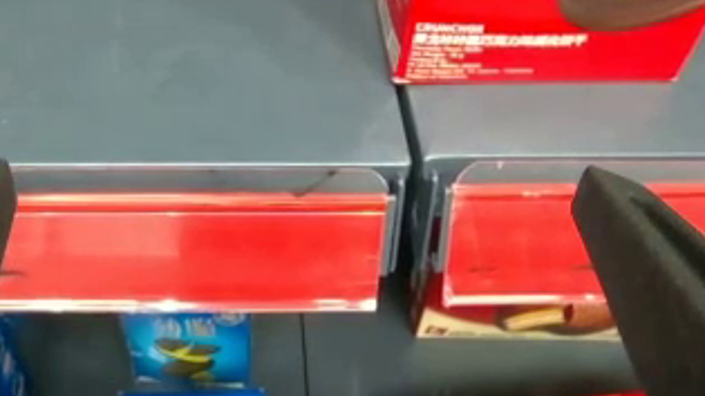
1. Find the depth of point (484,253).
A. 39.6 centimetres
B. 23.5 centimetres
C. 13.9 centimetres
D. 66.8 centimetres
B.
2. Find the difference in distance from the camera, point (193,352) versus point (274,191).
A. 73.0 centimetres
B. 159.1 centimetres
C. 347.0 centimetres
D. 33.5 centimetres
D.
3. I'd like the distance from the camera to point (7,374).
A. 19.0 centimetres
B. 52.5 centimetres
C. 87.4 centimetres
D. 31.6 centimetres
B.
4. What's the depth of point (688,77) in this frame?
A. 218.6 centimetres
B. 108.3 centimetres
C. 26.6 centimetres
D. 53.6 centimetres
C.
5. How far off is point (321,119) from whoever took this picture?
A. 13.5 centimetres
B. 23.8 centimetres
B.
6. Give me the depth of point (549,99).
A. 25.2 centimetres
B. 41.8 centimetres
A.
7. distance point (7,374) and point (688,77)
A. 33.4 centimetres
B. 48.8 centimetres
B.
